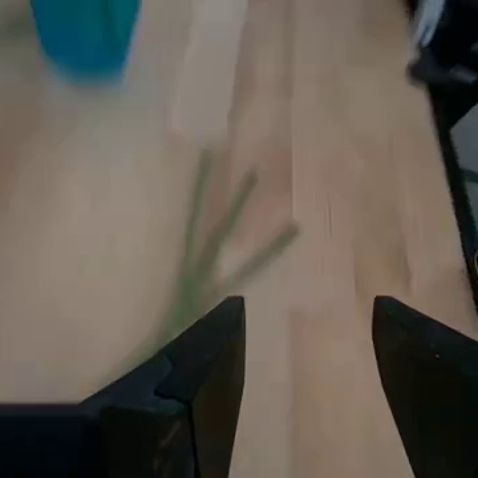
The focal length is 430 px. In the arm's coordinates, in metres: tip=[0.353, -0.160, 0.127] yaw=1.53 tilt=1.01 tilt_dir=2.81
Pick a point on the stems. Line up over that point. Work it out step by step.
Stems: at (210, 252)
Spot straight below the gripper: (184, 420)
Offset right in the image ≈ 0.004 m
Offset up in the image ≈ 0.094 m
Image right, in the arm's axes = (cos(yaw), sin(yaw)) = (cos(1.53), sin(1.53)) = (0.041, 0.999)
Image up, in the arm's axes = (-sin(yaw), cos(yaw)) = (-0.999, 0.041)
Move = offset right × image right + offset up × image up = 0.004 × (0.041, 0.999) + 0.094 × (-0.999, 0.041) = (-0.094, 0.008) m
Goal = tip + move = (0.353, -0.160) + (-0.094, 0.008) = (0.259, -0.152) m
Distance to move = √((-0.094)² + 0.008²) = 0.094 m
Lined up before the move (within 0.02 m)? 0.094 ≥ 0.02, so no
